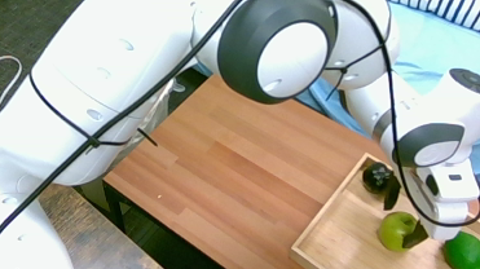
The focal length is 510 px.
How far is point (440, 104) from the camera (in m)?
0.708
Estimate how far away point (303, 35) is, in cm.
41.3
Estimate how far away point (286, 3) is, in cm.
41.7
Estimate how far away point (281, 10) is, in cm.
41.1
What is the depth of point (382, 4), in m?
0.513
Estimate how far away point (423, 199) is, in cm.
82.8
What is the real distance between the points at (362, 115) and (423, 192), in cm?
18.8
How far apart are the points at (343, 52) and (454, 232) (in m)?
0.447
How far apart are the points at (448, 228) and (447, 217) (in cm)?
2.2
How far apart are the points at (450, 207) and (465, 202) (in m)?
0.025
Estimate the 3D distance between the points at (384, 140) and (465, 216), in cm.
18.8
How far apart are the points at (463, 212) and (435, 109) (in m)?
0.187
